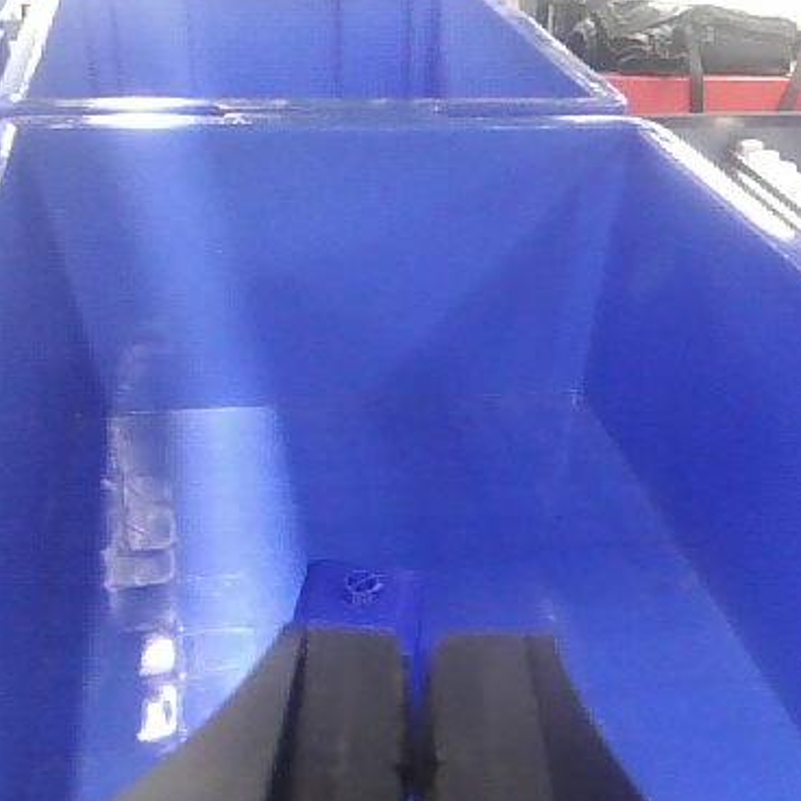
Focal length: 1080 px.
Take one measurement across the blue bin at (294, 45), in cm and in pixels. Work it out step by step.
Real span ≈ 33.8 cm
Opposite edges: (18, 45), (558, 45)
Span in the image = 558 - 18 = 540 px
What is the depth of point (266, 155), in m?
0.557
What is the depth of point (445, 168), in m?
0.574
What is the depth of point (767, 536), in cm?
45.4
